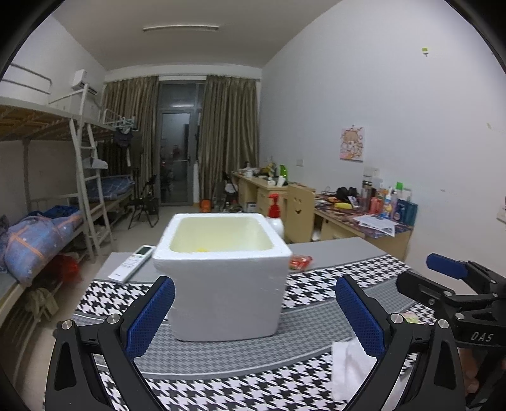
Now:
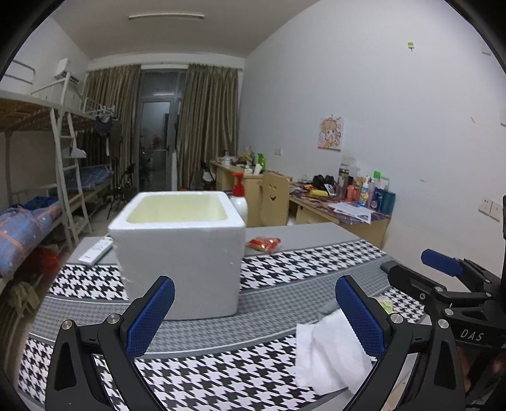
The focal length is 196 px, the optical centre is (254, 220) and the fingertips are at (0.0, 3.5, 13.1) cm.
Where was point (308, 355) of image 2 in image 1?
[343, 371]
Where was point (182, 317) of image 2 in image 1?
[224, 338]
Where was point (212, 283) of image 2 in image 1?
[256, 307]
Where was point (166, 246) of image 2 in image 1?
[214, 276]
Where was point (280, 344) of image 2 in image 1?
[317, 361]
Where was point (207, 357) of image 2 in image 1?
[249, 376]
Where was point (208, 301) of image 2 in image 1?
[251, 324]
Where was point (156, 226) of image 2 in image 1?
[203, 256]
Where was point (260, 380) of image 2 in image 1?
[300, 396]
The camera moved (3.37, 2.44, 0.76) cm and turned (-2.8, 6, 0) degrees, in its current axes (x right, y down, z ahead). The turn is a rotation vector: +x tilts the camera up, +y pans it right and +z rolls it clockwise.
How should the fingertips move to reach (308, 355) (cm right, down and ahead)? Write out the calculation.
In image 1: (343, 371)
Lens distortion: too large to triangulate
Depth by eye ≈ 22.0 cm
Right of the camera ≈ 7.6 cm
Down from the camera ≈ 19.1 cm
From the fingertips = (right, down, depth) − fingertips = (7.6, 19.1, 22.0) − (0.0, 3.5, 13.1) = (7.6, 15.6, 8.9) cm
Is that point where the fingertips would close? no
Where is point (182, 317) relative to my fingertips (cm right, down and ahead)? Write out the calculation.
In image 1: (224, 338)
Lens distortion: too large to triangulate
Depth by eye ≈ 26.1 cm
Right of the camera ≈ -11.1 cm
Down from the camera ≈ 15.0 cm
From the fingertips = (right, down, depth) − fingertips = (-11.1, 15.0, 26.1) − (0.0, 3.5, 13.1) = (-11.1, 11.5, 13.0) cm
Is that point where the fingertips would close? no
